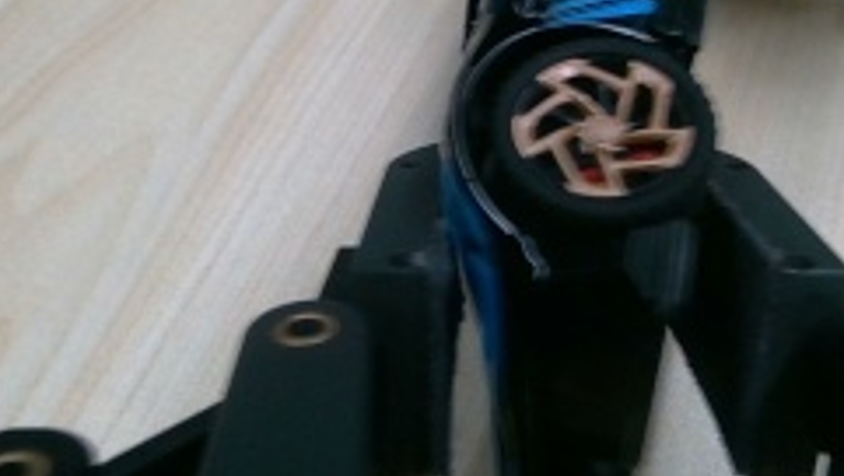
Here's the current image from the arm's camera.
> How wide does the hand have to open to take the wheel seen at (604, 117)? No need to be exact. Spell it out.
two centimetres
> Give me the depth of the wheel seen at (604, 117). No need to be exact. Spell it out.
eight centimetres
